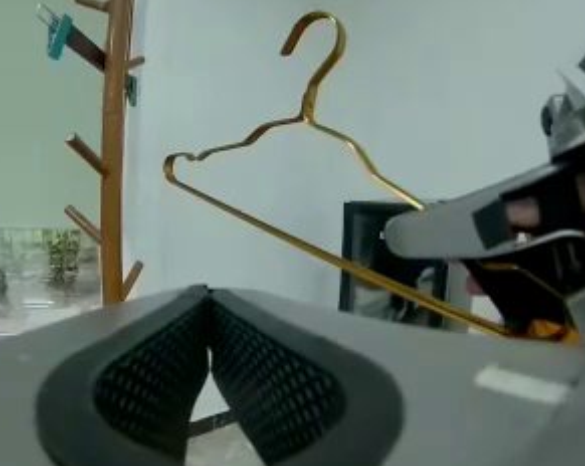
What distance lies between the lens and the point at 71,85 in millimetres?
830

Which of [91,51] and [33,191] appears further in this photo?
[33,191]

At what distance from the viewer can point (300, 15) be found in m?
1.364

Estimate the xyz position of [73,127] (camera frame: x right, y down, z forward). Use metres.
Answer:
(-0.799, -0.356, 0.872)

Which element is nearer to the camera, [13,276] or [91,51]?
[91,51]

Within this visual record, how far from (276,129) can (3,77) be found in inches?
45.82

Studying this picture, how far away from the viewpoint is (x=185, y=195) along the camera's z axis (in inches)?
41.66

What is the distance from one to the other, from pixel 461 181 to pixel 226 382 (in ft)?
4.449

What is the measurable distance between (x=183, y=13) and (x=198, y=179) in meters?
0.685

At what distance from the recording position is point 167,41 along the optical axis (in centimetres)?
89.6

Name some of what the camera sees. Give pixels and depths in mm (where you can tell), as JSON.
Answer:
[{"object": "teal clip", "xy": [53, 35], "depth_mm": 234}, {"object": "whole hanger", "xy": [324, 167]}]

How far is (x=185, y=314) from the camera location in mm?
98

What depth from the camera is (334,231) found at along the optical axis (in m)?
1.649

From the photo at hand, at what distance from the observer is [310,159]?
58.98 inches

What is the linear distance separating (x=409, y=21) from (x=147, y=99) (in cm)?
123.3

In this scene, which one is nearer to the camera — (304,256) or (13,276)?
(13,276)

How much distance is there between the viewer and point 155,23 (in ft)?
2.779

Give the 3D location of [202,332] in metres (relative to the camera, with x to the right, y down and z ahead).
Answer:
(-0.030, 0.037, 0.109)
